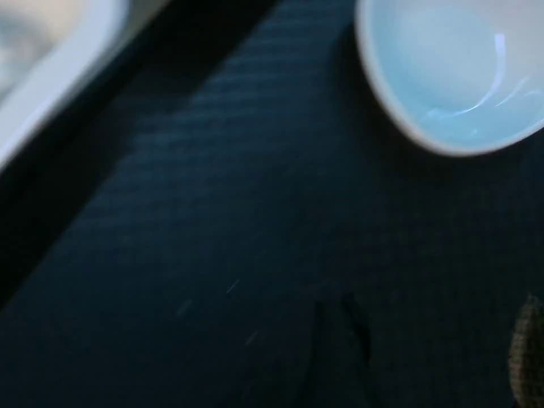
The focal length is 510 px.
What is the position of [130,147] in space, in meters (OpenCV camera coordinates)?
(-0.078, -0.031, 0.280)

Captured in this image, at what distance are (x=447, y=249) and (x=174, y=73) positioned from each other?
0.621 ft

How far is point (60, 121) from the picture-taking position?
0.27 meters

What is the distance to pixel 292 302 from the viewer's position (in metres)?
0.28

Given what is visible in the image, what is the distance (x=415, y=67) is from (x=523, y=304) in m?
0.15

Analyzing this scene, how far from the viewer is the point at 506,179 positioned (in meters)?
0.32

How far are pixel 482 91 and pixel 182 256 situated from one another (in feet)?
0.65

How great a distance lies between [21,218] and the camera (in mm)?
258

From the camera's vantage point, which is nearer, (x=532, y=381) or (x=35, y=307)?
(x=532, y=381)

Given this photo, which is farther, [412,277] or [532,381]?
[412,277]

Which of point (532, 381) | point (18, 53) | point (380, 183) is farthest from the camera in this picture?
point (380, 183)

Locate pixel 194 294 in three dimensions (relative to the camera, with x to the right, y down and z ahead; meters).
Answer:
(-0.041, 0.048, 0.270)

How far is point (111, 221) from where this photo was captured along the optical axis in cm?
26.9

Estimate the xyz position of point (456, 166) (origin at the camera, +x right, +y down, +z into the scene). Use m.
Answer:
(0.111, -0.023, 0.317)

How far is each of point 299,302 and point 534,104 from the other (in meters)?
0.17

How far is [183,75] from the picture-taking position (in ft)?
0.97

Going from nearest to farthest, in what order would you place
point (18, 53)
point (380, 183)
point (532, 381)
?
point (532, 381) → point (18, 53) → point (380, 183)

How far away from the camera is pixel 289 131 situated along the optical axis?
30.4 centimetres

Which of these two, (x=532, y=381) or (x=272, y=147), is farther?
(x=272, y=147)

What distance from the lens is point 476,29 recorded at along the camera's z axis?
0.32m

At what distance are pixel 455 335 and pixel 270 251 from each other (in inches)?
4.53

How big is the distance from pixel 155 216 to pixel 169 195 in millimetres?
14

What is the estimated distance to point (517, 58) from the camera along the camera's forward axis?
0.31m
